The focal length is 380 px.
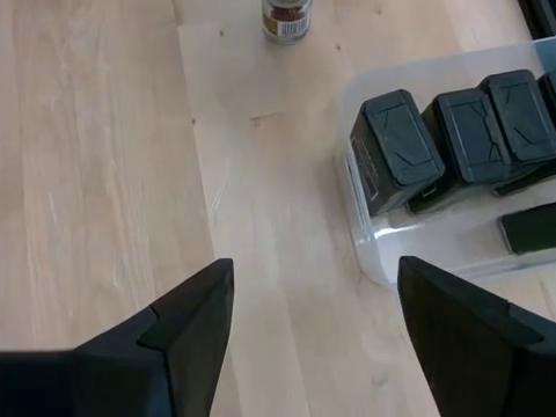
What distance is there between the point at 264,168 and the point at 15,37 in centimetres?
24.9

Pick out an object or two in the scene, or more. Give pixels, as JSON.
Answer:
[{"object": "round jar", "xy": [286, 17]}]

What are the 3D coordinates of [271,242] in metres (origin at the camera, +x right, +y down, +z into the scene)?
(-0.005, 0.026, 0.286)

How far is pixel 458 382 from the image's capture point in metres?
0.074

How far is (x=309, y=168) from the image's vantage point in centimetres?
29.9

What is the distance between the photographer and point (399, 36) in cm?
32.7

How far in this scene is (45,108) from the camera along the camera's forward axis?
1.019ft

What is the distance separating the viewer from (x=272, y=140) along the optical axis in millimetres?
304

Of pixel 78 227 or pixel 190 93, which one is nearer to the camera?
pixel 78 227

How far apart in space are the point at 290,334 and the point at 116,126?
0.704ft

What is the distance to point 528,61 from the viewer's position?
0.990ft

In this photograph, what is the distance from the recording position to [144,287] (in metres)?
0.278

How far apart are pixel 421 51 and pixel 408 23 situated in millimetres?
29

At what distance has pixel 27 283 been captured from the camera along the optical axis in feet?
0.914

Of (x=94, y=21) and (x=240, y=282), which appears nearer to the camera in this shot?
(x=240, y=282)

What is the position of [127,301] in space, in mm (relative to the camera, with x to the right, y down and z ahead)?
(-111, 69, 276)

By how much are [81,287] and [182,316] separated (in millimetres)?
248

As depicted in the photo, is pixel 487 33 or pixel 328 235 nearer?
pixel 328 235
